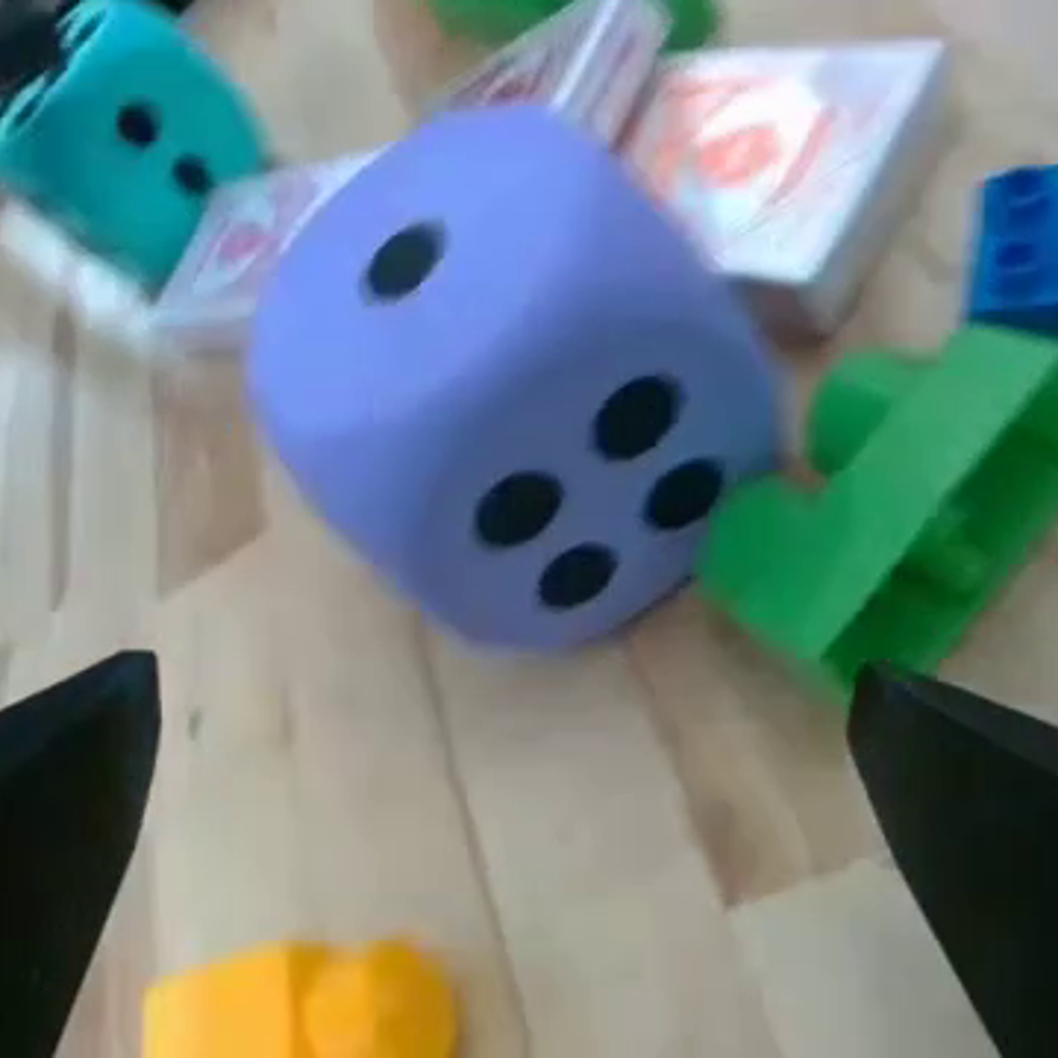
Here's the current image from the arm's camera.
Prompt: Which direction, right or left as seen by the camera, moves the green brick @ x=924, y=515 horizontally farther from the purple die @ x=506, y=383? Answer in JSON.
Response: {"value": "right"}

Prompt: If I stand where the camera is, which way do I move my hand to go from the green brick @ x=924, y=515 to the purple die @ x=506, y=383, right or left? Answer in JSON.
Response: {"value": "left"}

